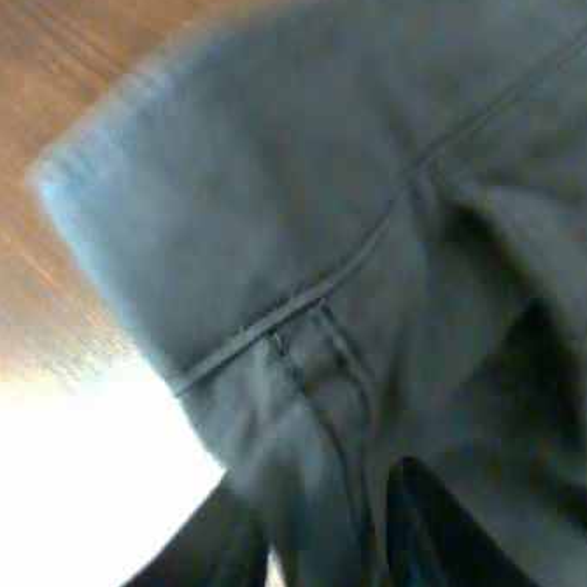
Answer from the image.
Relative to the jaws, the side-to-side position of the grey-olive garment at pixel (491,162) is 2.1 inches to the right.
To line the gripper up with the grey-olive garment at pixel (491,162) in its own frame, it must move 1.1 inches up.
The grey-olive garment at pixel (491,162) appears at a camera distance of 7.3 inches.
